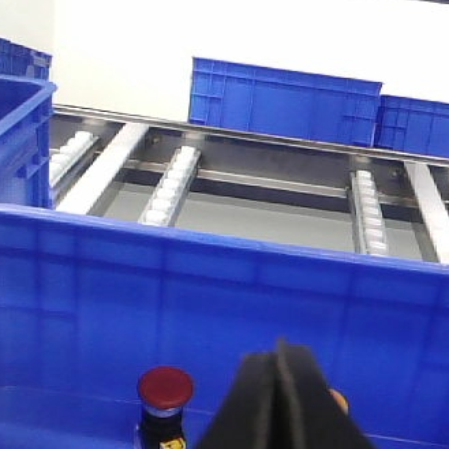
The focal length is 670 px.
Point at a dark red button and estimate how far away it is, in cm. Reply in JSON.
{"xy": [165, 388], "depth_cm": 46.5}
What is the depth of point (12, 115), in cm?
67.4
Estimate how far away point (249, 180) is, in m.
1.156
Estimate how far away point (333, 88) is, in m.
1.497
